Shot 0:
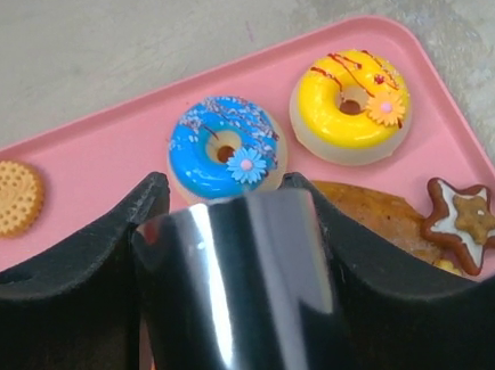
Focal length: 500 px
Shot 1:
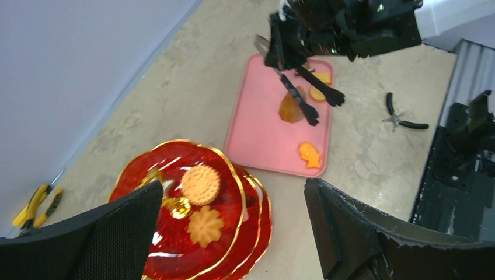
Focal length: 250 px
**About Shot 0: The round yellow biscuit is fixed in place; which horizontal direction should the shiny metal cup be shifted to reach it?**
Left

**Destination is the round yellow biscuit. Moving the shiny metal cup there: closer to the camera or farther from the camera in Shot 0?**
Farther

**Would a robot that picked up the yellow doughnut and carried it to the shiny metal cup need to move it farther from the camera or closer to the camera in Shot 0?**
Closer

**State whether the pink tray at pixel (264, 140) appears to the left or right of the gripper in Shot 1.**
Right

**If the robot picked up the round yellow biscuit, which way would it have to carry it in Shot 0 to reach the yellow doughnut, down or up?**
Up

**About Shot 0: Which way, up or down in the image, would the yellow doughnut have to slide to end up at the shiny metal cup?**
Down

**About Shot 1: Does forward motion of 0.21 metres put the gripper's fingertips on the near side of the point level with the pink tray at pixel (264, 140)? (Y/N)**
Y

